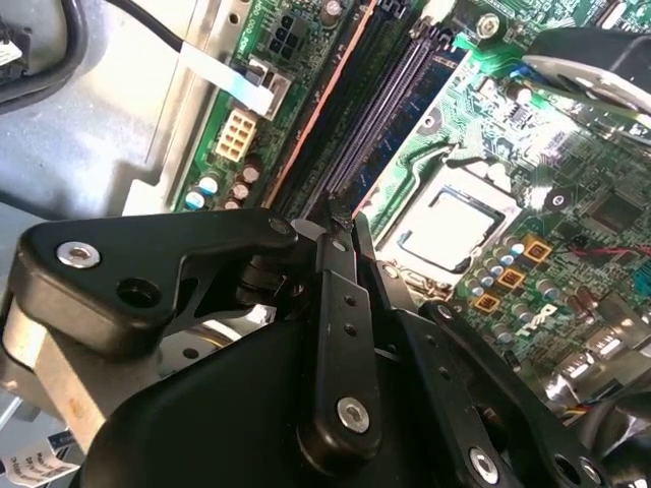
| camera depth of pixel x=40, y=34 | 16.2 cm. |
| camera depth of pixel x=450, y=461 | 6.3 cm. |
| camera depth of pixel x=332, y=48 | 15.0 cm. |
